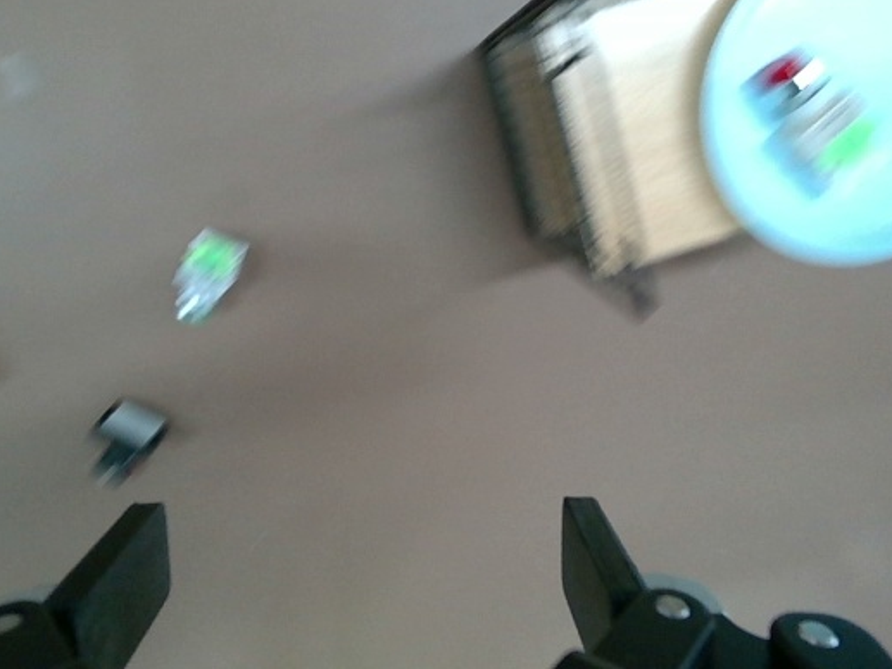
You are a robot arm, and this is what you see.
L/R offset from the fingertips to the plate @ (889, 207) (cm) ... right: 29
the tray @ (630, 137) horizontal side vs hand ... right
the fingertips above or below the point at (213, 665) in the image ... above
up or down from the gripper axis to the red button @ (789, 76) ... up
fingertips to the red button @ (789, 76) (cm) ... 33
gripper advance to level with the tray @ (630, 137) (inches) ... 9
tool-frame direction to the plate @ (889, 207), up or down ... up
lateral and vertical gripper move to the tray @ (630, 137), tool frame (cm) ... right: 13, up: 11
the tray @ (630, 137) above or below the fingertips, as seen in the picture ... above
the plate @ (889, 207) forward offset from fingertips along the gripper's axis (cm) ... 23
